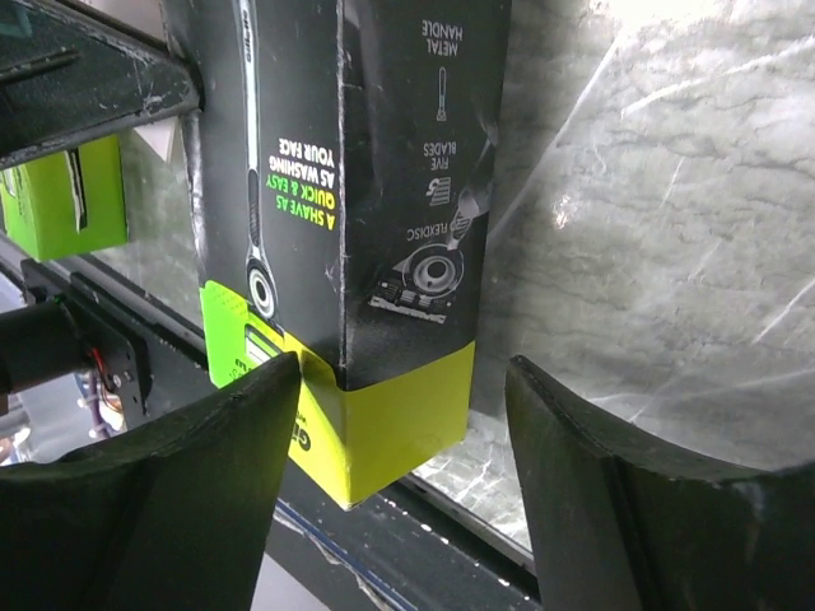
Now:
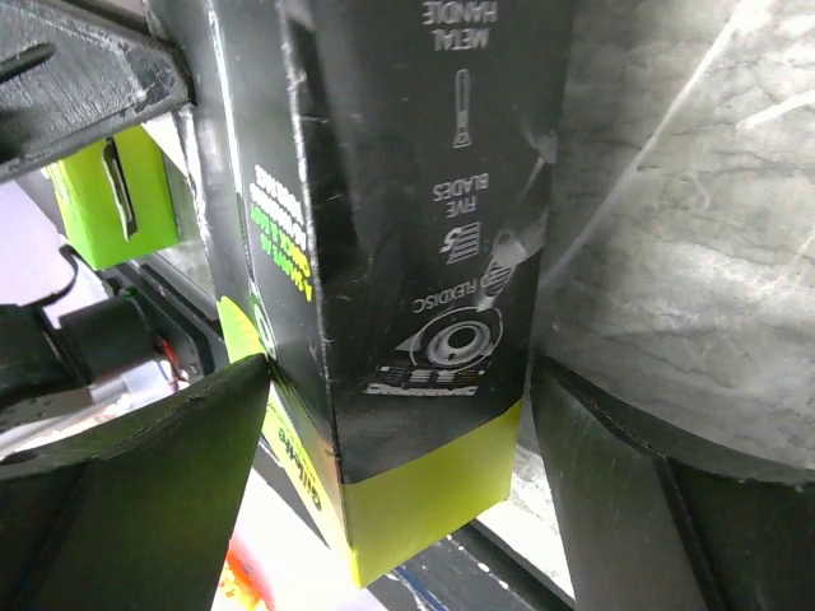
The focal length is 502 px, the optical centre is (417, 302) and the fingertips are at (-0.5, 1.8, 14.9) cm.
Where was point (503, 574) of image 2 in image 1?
[444, 531]
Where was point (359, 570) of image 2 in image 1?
[351, 487]
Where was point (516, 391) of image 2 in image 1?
[471, 331]
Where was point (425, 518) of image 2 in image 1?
[404, 439]
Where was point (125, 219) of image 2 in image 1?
[79, 212]
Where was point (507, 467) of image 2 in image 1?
[463, 403]
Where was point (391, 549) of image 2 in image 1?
[375, 468]
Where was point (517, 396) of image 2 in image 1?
[472, 336]
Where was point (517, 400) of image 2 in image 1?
[472, 340]
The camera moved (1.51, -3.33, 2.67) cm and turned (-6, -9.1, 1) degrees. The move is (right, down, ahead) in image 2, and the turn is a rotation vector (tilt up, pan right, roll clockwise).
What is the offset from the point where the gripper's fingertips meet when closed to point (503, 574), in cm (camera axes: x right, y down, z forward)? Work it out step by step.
In image 1: (444, 531)
Lens distortion: small
Without the rotation = (444, 531) rotated by (6, 9.1, -1) degrees = (526, 473)
Disparity in y = 473 − 574 = -101 px
Pixels from centre = 473 − 302 = 171 px
Depth = (focal length × move down − pixels from centre × move ahead) / disparity = (502 × (-3.33) − 171 × 2.67) / (-101) = (-1671.66 − 456.57) / (-101) = -2128.23 / (-101) = 21.1 cm
Right of the camera ≈ 3.7 cm
Down from the camera ≈ 11.6 cm
Offset = (right, down, depth) − fingertips = (3.7, 11.6, 21.1) − (-0.5, 1.8, 14.9) = (4.2, 9.8, 6.2) cm
Between the fingers? no
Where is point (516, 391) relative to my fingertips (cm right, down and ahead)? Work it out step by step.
In image 1: (471, 331)
Lens distortion: small
Without the rotation = (471, 331) rotated by (6, 9.1, -1) degrees = (554, 277)
Disparity in y = 277 − 391 = -114 px
Pixels from centre = 277 − 302 = -25 px
Depth = (focal length × move down − pixels from centre × move ahead) / disparity = (502 × (-3.33) − (-25) × 2.67) / (-114) = (-1671.66 − (-66.75)) / (-114) = -1604.91 / (-114) = 14.1 cm
Right of the camera = (x − centre x) × depth / focal length = (516 − 417) × 14.1 / 502 = 2.8 cm
Down from the camera = (y − centre y) × depth / focal length = (391 − 302) × 14.1 / 502 = 2.5 cm
Offset = (right, down, depth) − fingertips = (2.8, 2.5, 14.1) − (-0.5, 1.8, 14.9) = (3.3, 0.7, -0.8) cm
Between the fingers? maybe
